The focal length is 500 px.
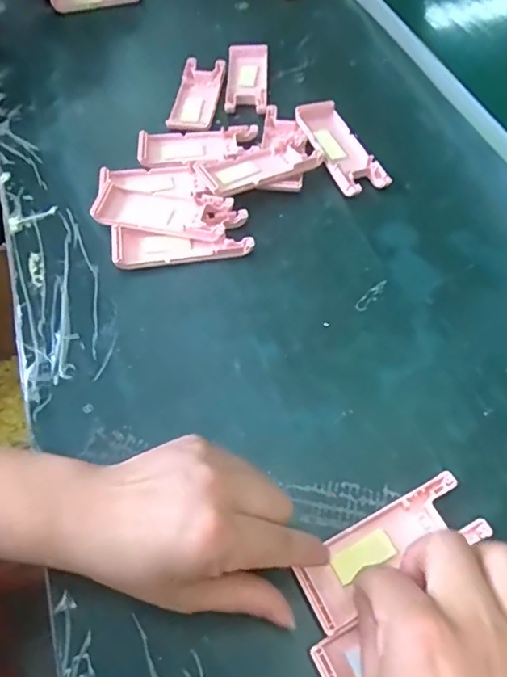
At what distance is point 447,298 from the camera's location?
0.365m

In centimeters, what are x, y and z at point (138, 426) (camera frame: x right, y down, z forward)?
(-7.3, 5.5, 31.5)

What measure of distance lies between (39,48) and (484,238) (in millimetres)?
472

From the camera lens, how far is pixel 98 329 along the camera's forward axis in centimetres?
34.6

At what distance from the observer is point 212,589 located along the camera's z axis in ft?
0.754

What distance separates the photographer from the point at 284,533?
0.230 metres

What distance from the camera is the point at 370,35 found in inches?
20.52

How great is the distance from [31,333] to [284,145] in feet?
0.861

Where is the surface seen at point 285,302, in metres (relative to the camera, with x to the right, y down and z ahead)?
(0.023, -0.026, 0.365)

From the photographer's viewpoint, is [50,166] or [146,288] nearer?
[146,288]

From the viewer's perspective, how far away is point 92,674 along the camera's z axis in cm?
24.5

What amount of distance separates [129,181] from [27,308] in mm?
139

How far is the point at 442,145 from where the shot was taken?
16.95 inches

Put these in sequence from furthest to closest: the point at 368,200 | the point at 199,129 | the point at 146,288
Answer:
the point at 199,129 > the point at 368,200 > the point at 146,288

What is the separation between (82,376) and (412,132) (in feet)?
1.150

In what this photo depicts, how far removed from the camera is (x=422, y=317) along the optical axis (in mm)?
357

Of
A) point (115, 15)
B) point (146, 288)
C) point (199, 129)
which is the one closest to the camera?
point (146, 288)

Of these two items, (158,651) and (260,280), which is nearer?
(158,651)

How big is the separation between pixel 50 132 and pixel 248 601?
0.437 meters

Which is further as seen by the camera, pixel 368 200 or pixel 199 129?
pixel 199 129

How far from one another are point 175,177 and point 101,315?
0.151m

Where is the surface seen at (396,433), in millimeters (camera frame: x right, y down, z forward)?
(90, 59, 312)

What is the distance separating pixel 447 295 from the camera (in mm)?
366
